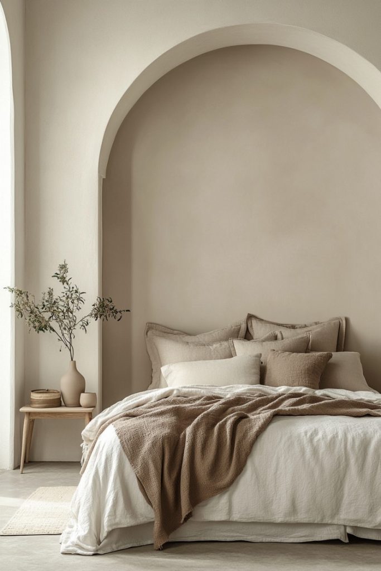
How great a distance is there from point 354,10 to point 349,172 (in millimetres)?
1273

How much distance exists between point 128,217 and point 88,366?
4.35 ft

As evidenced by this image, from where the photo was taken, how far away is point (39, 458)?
16.2 feet

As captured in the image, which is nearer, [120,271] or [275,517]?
[275,517]

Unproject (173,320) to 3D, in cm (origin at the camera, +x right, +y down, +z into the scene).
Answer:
(-15, 30, 536)

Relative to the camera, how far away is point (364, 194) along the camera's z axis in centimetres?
535

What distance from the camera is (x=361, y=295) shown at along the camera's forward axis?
5316mm

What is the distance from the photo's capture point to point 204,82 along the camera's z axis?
543cm

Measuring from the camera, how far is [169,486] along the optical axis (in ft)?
10.1

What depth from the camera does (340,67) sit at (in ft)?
17.4

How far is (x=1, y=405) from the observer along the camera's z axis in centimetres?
471

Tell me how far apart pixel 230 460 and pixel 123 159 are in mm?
3095

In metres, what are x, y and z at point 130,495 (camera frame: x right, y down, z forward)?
(-0.29, 1.03, 3.08)

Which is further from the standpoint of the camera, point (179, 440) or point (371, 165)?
point (371, 165)

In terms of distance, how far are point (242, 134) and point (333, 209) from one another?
3.29 feet

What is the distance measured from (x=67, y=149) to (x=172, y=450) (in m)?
2.76

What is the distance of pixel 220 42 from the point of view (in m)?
5.18

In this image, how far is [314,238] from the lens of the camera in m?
5.36

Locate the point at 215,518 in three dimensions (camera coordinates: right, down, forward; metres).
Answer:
(0.12, 1.14, 3.10)

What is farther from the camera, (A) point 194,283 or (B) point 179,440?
(A) point 194,283

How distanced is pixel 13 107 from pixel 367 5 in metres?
2.87
